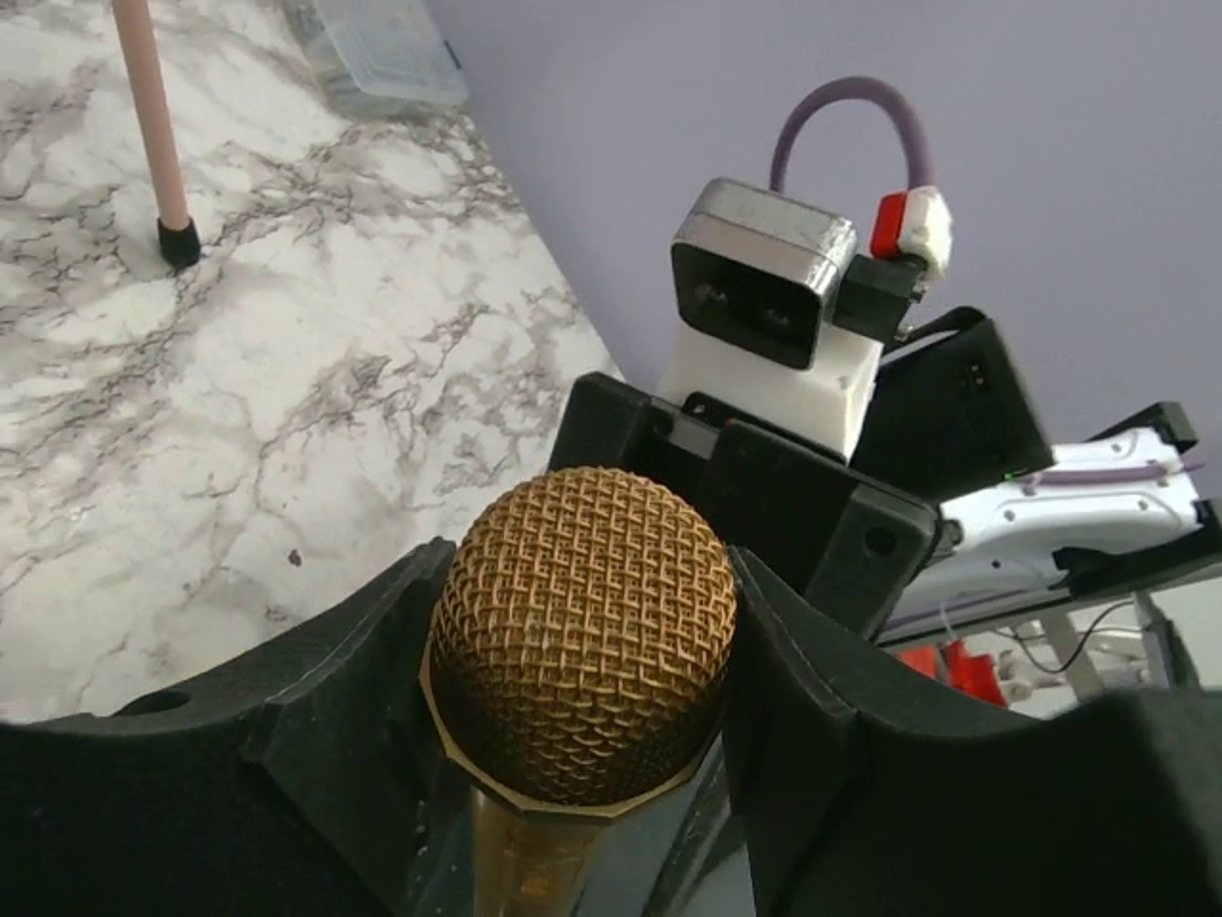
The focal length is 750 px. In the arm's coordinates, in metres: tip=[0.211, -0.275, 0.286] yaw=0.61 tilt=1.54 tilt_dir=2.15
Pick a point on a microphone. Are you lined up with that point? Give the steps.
Microphone: at (583, 629)
Going straight down, the gripper lands at: (44, 787)
Error right in the image ≈ -0.022 m, ignoring height (the point only appears right of the landing spot because of the viewpoint)
Error up in the image ≈ -0.028 m, ignoring height (the point only appears above the landing spot because of the viewpoint)
Image right, in the arm's axes = (cos(yaw), sin(yaw)) = (cos(0.61), sin(0.61)) = (0.820, 0.573)
Image up, in the arm's axes = (-sin(yaw), cos(yaw)) = (-0.573, 0.820)
Move = error right × image right + error up × image up = -0.022 × (0.820, 0.573) + (-0.028) × (-0.573, 0.820) = (-0.002, -0.036) m
New position = tip + move = (0.211, -0.275) + (-0.002, -0.036) = (0.209, -0.311) m
Distance to move = √((-0.002)² + (-0.036)²) = 0.036 m
Lined up (within 0.02 m)? 0.036 ≥ 0.02, so no
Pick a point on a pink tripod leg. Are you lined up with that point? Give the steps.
Pink tripod leg: at (176, 228)
Going straight down, the gripper lands at: (44, 787)
Error right in the image ≈ -0.061 m, ignoring height (the point only appears right of the landing spot because of the viewpoint)
Error up in the image ≈ 0.261 m
Image right, in the arm's axes = (cos(yaw), sin(yaw)) = (cos(0.61), sin(0.61)) = (0.820, 0.573)
Image up, in the arm's axes = (-sin(yaw), cos(yaw)) = (-0.573, 0.820)
Move = error right × image right + error up × image up = -0.061 × (0.820, 0.573) + 0.261 × (-0.573, 0.820) = (-0.200, 0.179) m
New position = tip + move = (0.211, -0.275) + (-0.200, 0.179) = (0.011, -0.096) m
Distance to move = √((-0.200)² + 0.179²) = 0.268 m
Lined up (within 0.02 m)? 0.268 ≥ 0.02, so no
